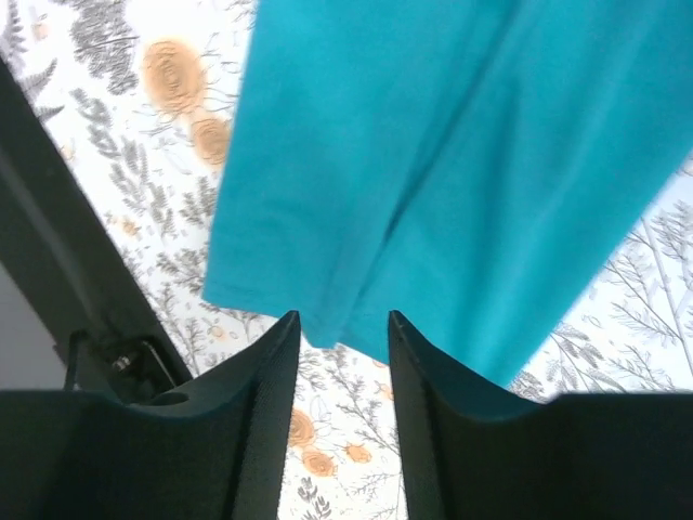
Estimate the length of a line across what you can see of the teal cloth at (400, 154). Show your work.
Real size ≈ 21.8 cm
Opposite edges: (236, 122), (647, 202)
Size in pixels = √((647 - 236)² + (202 - 122)²) = 419 px
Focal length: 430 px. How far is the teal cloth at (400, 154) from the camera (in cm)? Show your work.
Depth = focal length × real size / size in pixels = 430 × 21.8 / 419 = 22.4 cm
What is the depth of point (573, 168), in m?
0.207
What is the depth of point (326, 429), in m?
0.327
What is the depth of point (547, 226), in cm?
22.1
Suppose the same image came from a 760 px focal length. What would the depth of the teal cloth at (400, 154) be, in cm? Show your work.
Depth = focal length × real size / size in pixels = 760 × 21.8 / 419 = 39.5 cm
